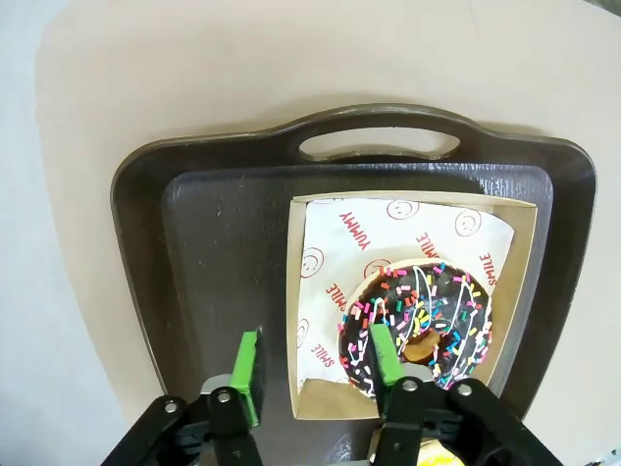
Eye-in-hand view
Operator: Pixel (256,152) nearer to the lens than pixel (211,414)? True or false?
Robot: false
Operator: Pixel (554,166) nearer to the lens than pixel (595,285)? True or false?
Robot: true
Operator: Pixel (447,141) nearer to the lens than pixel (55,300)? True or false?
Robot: true
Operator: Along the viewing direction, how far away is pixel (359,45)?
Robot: From the lens, pixel (359,45) is about 17.1 cm away.
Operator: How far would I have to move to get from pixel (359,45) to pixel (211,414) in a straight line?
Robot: The Euclidean distance from pixel (359,45) to pixel (211,414) measures 18.1 cm.
